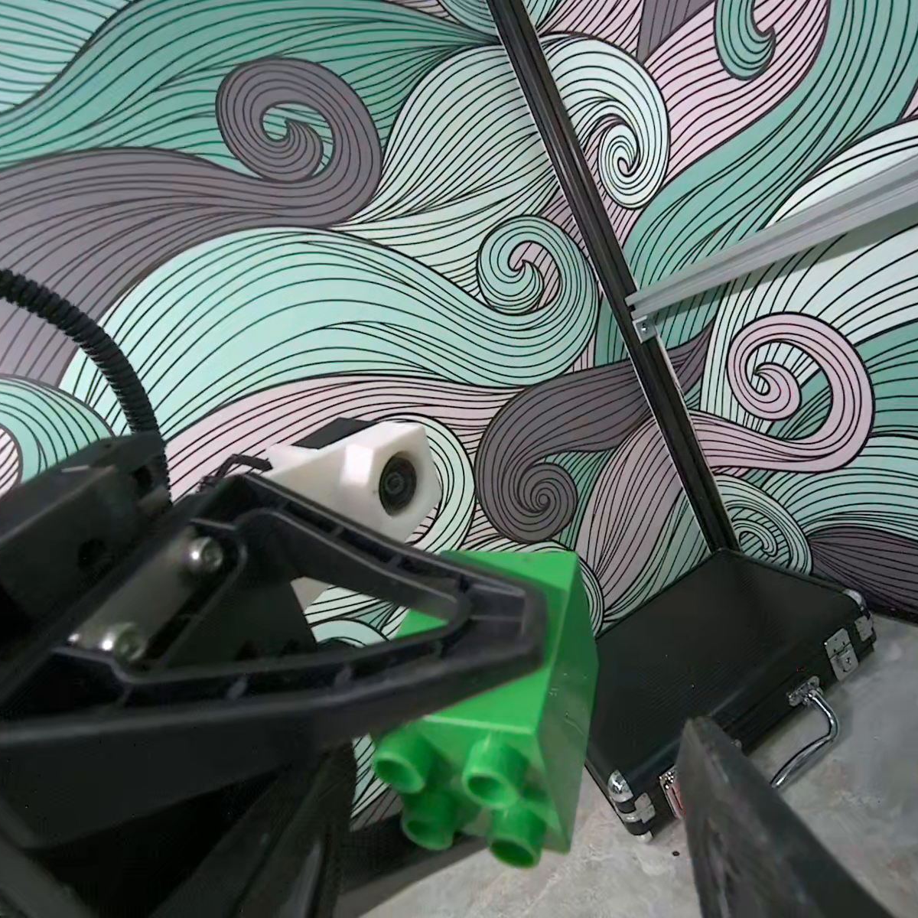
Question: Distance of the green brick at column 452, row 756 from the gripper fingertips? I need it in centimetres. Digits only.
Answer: 1.1

